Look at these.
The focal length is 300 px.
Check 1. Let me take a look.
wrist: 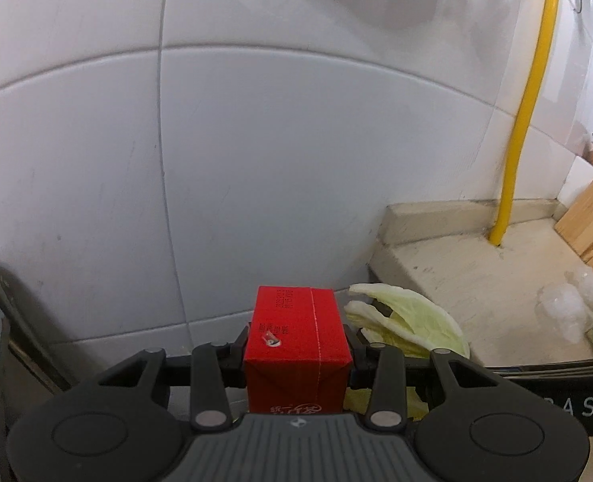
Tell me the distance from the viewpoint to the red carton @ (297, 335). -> 10.6cm
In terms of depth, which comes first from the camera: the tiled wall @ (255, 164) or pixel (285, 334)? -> pixel (285, 334)
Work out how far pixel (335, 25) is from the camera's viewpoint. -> 16.4cm
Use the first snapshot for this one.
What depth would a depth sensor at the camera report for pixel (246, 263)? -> 26.6cm
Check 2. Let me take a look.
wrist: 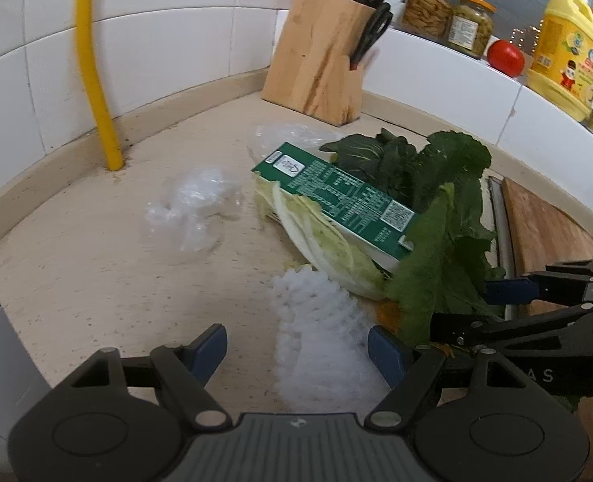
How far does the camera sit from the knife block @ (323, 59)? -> 37.3cm
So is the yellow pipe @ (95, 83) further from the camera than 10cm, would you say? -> yes
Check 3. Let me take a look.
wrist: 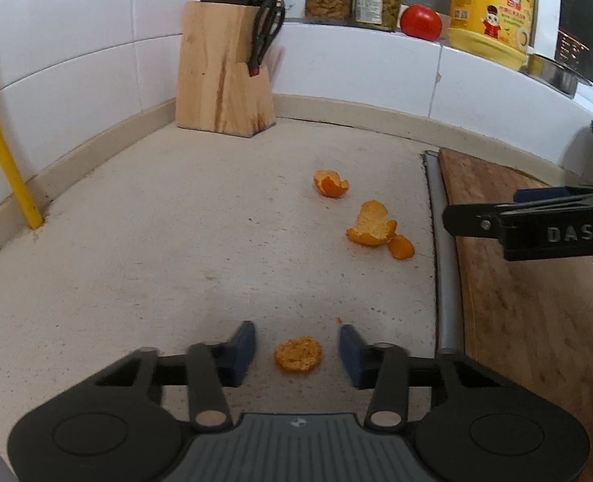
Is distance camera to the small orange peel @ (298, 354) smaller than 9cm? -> no
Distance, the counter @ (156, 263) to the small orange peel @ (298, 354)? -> 13.0cm
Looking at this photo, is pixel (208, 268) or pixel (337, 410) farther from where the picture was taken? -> pixel (208, 268)
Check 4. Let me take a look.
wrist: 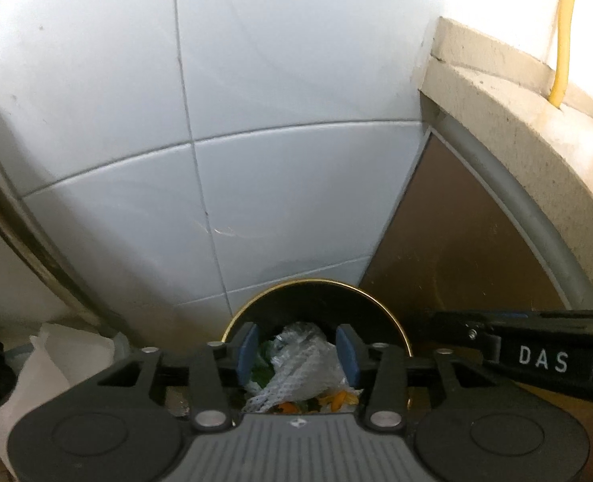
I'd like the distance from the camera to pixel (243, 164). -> 24.5cm
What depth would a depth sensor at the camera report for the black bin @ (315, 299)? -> 37.3cm
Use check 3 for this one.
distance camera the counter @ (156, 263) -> 20.9cm
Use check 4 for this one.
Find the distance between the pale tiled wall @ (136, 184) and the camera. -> 21.6cm
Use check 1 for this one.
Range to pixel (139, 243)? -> 20.8cm
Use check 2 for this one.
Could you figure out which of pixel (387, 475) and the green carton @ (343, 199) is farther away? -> the green carton @ (343, 199)
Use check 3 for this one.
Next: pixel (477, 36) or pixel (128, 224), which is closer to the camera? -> pixel (128, 224)
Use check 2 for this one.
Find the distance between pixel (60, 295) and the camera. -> 16.6cm
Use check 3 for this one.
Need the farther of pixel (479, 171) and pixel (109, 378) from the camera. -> pixel (479, 171)
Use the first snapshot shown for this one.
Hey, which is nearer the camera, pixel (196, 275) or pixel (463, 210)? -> pixel (196, 275)
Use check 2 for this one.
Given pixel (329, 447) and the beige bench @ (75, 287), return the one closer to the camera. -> pixel (329, 447)
